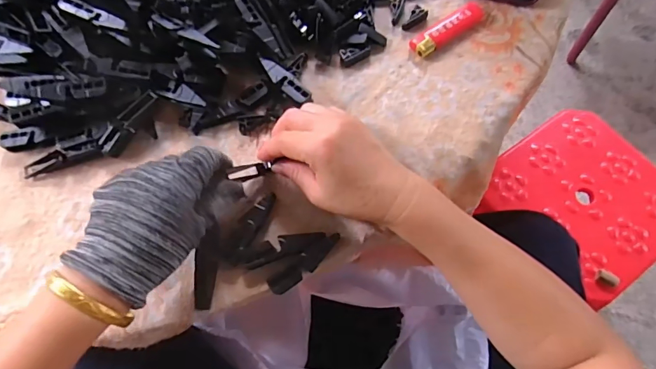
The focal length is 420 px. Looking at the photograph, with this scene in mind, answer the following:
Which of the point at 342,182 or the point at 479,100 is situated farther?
the point at 479,100

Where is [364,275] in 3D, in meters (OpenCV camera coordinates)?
(0.044, 0.107, 0.489)

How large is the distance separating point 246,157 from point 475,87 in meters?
0.219

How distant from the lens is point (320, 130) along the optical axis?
30.9 centimetres

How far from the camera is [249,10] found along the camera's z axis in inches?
14.58

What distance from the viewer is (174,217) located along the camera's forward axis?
0.273 m

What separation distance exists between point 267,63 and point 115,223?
18.5 cm

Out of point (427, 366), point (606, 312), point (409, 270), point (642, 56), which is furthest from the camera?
point (642, 56)

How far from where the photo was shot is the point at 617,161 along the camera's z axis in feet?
2.091

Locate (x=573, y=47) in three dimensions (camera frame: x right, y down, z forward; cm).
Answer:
(65.7, -36.6, 108.1)

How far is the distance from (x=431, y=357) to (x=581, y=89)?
0.901m

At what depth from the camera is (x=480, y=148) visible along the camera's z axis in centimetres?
36.7

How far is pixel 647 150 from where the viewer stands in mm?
1009

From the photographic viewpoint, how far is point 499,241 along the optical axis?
32.5 cm

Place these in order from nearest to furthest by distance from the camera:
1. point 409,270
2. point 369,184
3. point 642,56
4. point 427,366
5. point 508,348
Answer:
point 369,184 < point 508,348 < point 409,270 < point 427,366 < point 642,56

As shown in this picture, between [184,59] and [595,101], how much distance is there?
3.614 feet

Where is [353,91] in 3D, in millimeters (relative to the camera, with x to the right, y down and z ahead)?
(24, -87, 384)

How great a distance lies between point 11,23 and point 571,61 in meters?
1.191

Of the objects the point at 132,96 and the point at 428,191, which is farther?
the point at 132,96

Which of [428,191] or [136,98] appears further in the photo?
[136,98]

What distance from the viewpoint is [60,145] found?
14.43 inches

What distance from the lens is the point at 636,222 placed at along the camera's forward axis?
0.611 metres

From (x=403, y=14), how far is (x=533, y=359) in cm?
32.8
